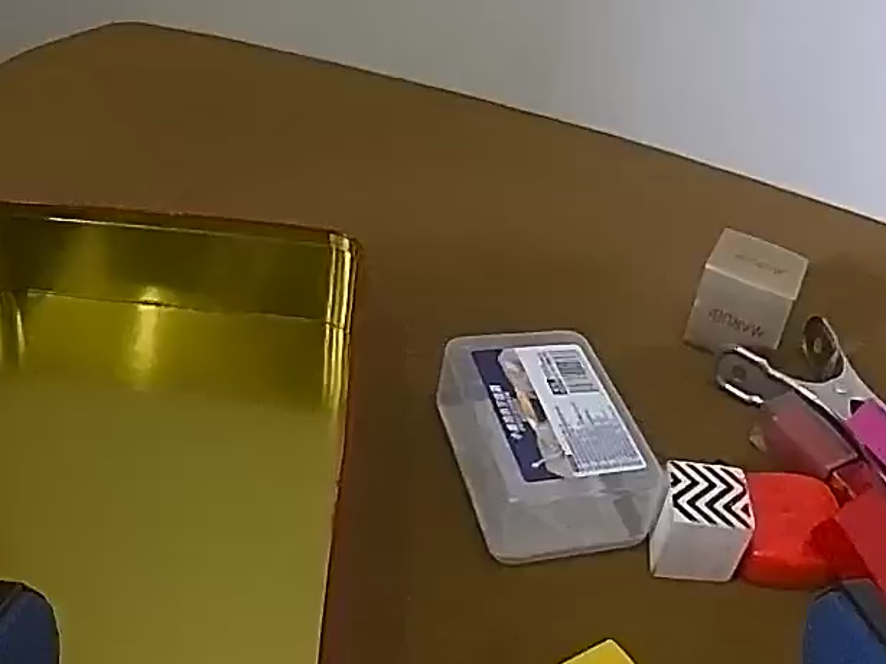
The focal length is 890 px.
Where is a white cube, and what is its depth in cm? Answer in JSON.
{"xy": [706, 520], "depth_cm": 27.0}
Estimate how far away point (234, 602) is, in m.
0.263
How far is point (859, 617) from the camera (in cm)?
9.1
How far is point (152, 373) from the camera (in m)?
0.338
